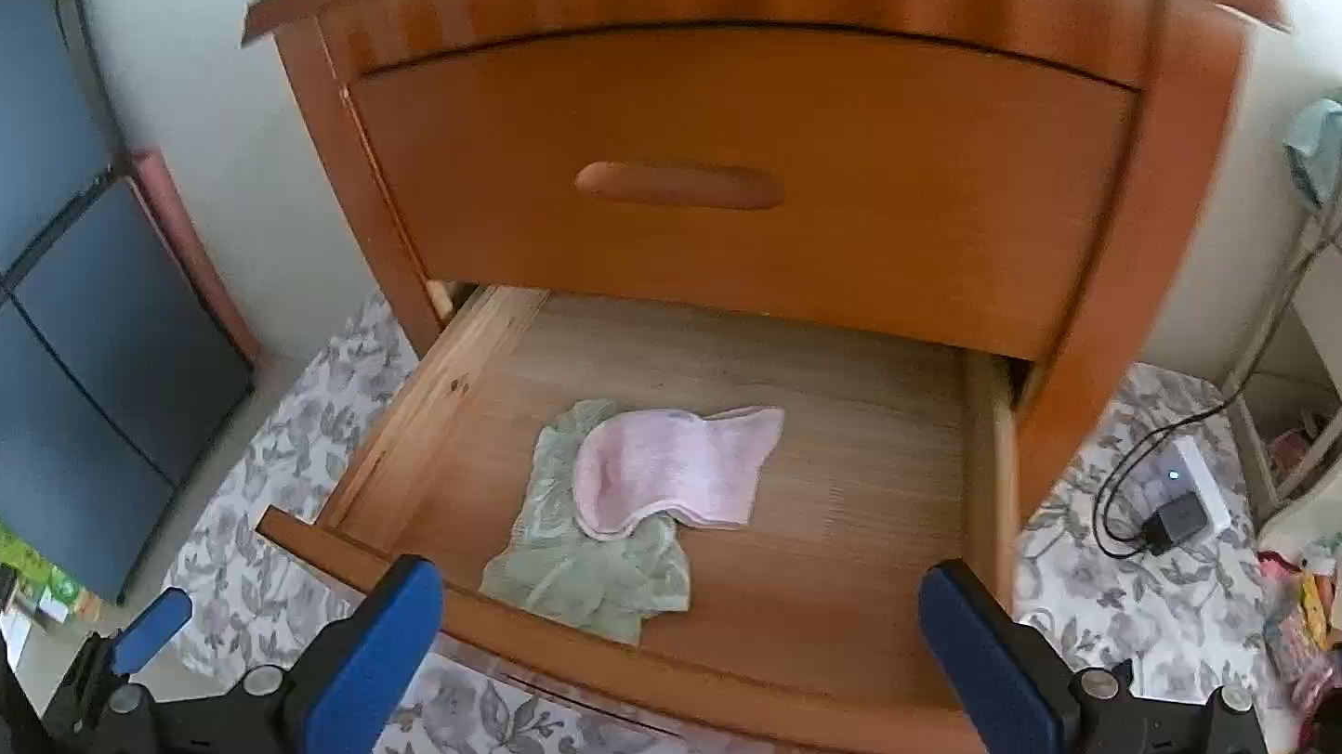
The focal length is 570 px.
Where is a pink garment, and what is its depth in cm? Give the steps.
Position in the image: (663, 460)
Opposite edges: (573, 480), (764, 461)
Size in pixels = sqrt((764 - 573)^2 + (480 - 461)^2) = 192 px
Actual size ≈ 11.3 cm
Depth = focal length * actual size / size in pixels = 570 * 11.3 / 192 = 33.5 cm
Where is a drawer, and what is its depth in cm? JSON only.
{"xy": [910, 188], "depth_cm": 21.0}
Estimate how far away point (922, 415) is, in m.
0.356
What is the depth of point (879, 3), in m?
0.158
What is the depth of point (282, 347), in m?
1.409
